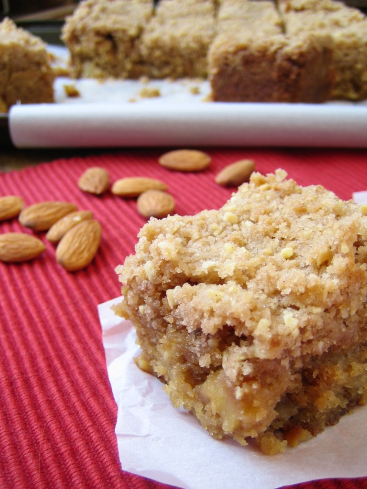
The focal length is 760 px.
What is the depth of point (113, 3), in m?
0.413
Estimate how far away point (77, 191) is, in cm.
31.1
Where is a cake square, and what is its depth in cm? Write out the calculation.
Location: (270, 67)
Edge pixels: (209, 66), (330, 68)
Apparent span = √((330 - 209)² + (68 - 66)²) = 121 px
True span ≈ 5.5 cm
Distance from the camera = focal length × true span / apparent span = 760 × 5.5 / 121 = 34.5 cm
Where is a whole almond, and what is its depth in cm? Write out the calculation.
Location: (45, 214)
Edge pixels: (19, 221), (76, 205)
Apparent span = √((76 - 19)² + (221 - 205)²) = 59 px
True span ≈ 2.3 cm
Distance from the camera = focal length × true span / apparent span = 760 × 2.3 / 59 = 29.6 cm
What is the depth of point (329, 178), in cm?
31.6
